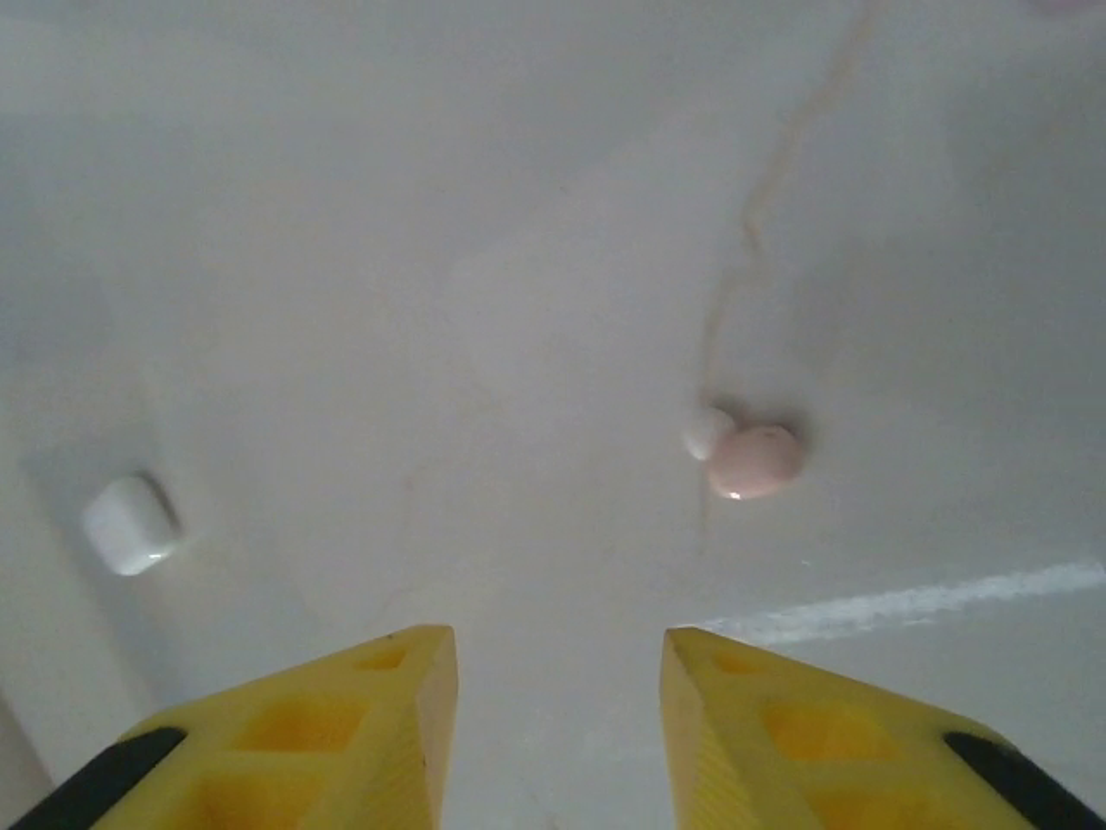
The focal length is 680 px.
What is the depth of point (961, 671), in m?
0.152
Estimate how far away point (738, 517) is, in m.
0.169
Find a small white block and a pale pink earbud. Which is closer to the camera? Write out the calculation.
Small white block: pixel (128, 526), depth ≈ 32.1 cm
Pale pink earbud: pixel (750, 462), depth ≈ 15.5 cm
Compare the depths: 15.5 < 32.1
Closer: pale pink earbud
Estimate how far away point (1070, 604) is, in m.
0.135
